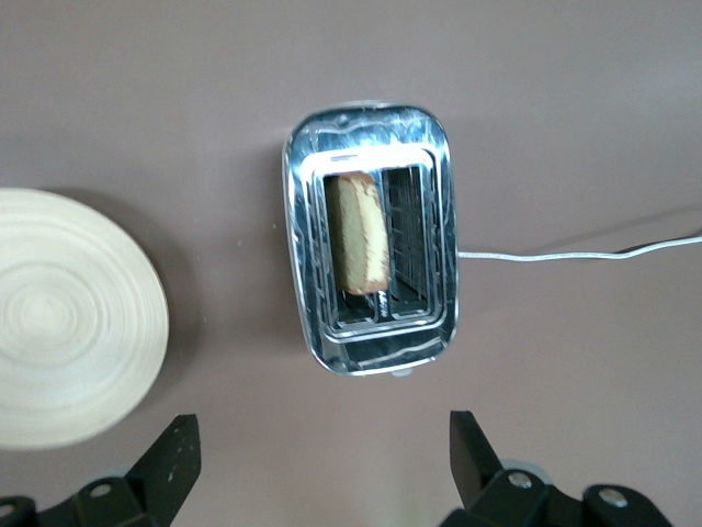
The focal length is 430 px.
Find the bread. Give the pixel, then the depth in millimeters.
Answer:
(360,231), 342 millimeters

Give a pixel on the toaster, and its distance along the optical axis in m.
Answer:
[369, 350], 0.402 m

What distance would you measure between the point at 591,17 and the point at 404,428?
624mm

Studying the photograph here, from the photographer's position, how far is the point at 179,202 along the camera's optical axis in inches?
20.38

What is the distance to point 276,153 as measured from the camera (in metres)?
0.524

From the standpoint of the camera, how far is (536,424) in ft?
2.179

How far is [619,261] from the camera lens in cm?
63.4

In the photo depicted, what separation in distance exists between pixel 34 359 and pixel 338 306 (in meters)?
0.405

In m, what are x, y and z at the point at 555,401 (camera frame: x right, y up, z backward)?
(0.317, -0.214, -0.662)

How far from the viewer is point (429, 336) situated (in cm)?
41.0

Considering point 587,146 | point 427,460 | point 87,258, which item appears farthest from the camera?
point 427,460

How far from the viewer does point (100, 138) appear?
0.490m

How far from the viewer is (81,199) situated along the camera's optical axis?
19.75 inches

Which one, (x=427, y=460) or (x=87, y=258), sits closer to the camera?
(x=87, y=258)

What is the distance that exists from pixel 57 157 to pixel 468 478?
55.7 cm

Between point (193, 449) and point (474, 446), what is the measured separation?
9.8cm

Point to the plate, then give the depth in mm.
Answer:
(66, 318), 515 mm

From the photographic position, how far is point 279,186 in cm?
53.2

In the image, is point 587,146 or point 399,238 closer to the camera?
point 399,238

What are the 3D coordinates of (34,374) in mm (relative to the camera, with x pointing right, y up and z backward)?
(-396, -136, -522)
